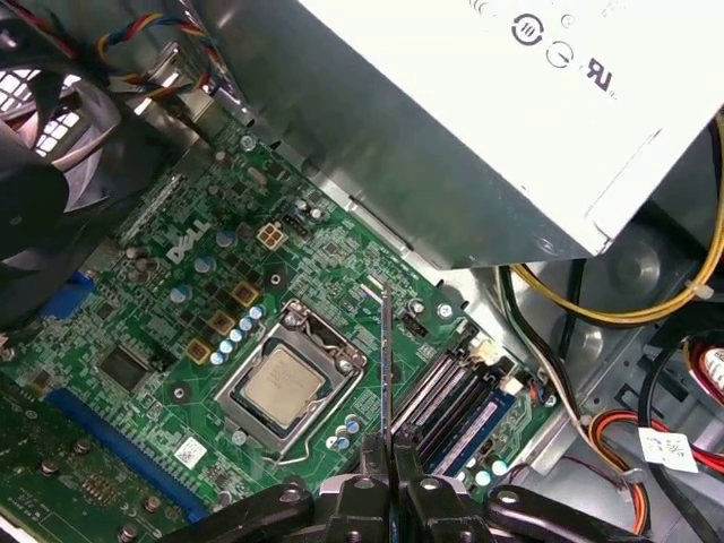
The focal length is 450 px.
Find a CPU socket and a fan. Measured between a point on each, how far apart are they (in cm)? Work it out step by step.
CPU socket: at (287, 384), depth: about 22.3 cm
Fan: at (61, 204), depth: about 14.1 cm
Gap across the image: about 9.6 cm
Depth gap = 22.3 - 14.1 = 8.2 cm
Total distance = sqrt(gap across the image^2 + depth gap^2) = sqrt(9.6^2 + 8.2^2) = 12.6 cm
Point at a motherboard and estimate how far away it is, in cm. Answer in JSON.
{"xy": [215, 362], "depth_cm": 21.9}
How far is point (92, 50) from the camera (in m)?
0.146
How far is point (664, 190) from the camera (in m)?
0.217
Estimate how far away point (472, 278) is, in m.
0.244
